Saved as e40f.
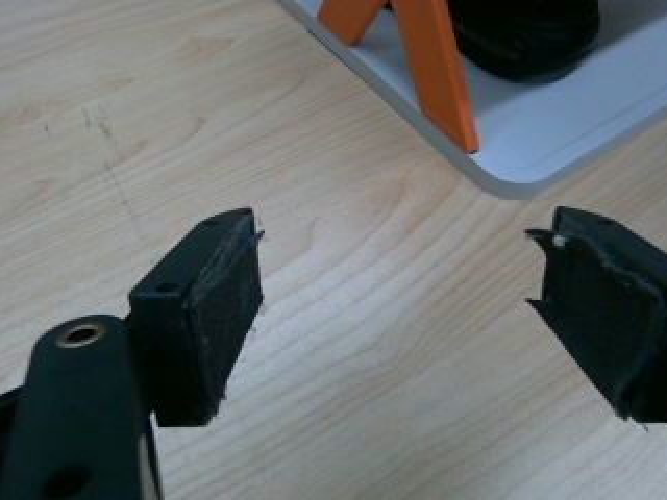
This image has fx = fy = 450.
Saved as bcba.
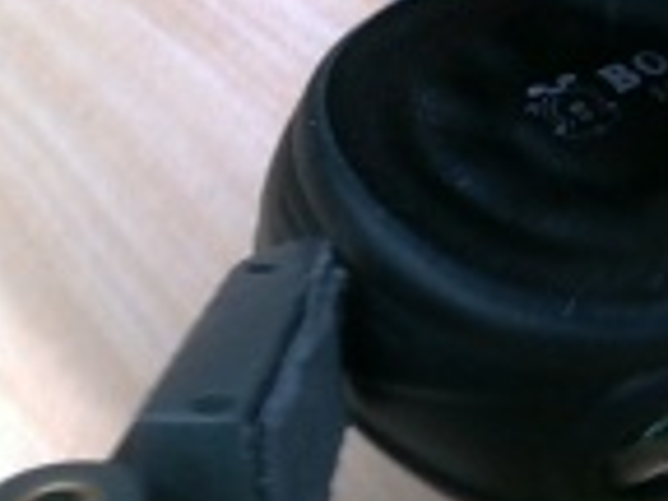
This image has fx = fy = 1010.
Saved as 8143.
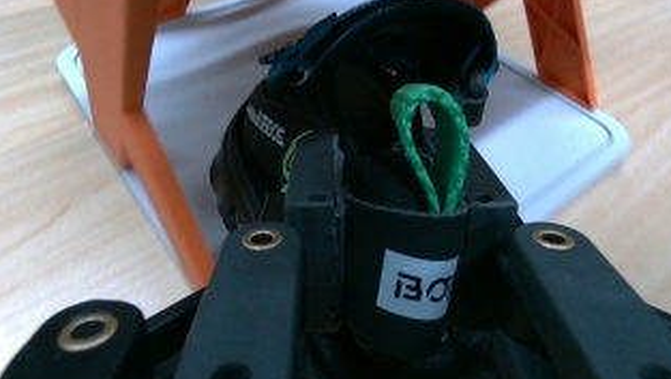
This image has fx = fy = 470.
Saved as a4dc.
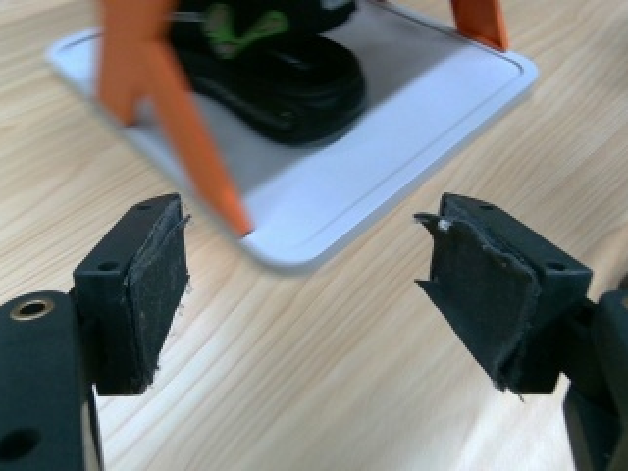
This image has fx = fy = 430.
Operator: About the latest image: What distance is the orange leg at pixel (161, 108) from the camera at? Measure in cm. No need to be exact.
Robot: 18cm.
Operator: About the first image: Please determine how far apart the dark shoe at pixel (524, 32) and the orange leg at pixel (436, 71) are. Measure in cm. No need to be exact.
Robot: 7cm.
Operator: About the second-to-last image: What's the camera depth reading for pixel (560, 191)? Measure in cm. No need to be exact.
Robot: 23cm.
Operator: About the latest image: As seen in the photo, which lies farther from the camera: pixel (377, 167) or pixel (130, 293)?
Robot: Pixel (377, 167).
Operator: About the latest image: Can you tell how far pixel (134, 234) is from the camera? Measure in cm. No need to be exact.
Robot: 8cm.
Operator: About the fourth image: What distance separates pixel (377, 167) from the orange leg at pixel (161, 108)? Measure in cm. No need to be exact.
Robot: 12cm.
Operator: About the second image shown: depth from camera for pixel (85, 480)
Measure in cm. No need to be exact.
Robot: 7cm.
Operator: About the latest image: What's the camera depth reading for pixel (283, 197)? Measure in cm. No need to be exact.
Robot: 22cm.
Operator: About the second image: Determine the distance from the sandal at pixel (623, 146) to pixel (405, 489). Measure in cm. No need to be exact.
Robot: 6cm.
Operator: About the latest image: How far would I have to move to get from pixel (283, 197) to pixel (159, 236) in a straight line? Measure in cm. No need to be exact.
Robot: 13cm.
